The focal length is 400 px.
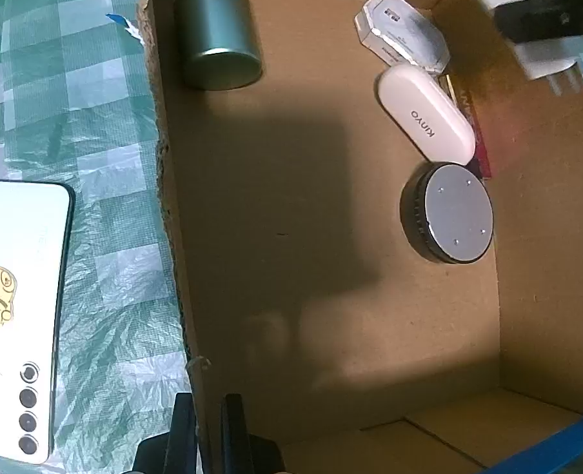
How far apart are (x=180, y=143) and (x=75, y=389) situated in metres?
0.147

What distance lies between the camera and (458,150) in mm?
226

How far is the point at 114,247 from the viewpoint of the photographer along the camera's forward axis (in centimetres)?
19.3

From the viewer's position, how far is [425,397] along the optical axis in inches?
9.20

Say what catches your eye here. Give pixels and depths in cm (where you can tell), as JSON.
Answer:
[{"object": "white phone", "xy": [2, 313], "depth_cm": 16.7}, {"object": "white octagonal case", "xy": [401, 31], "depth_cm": 23.9}, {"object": "white oval case", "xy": [425, 118], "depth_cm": 22.4}, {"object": "green metal tin", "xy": [218, 31], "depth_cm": 17.9}, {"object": "round grey puck", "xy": [452, 212], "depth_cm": 22.0}, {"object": "thin pink-gold stick", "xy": [473, 124]}]

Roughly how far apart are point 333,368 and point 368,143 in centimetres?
13.7

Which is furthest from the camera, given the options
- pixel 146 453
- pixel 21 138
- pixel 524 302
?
pixel 524 302

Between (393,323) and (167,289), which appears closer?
(167,289)

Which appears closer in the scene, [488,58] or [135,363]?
[135,363]

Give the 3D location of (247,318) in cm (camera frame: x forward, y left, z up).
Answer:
(20.6, 2.3, -4.3)

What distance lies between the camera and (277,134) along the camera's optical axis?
225 millimetres

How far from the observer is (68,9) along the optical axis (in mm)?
200

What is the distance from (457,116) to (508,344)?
0.158m

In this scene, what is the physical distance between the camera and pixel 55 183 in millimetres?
187

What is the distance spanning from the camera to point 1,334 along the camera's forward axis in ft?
0.542

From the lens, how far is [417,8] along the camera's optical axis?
0.896 ft

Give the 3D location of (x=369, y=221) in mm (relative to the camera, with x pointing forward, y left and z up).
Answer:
(234, -47, 10)

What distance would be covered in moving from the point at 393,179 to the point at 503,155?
0.290 feet
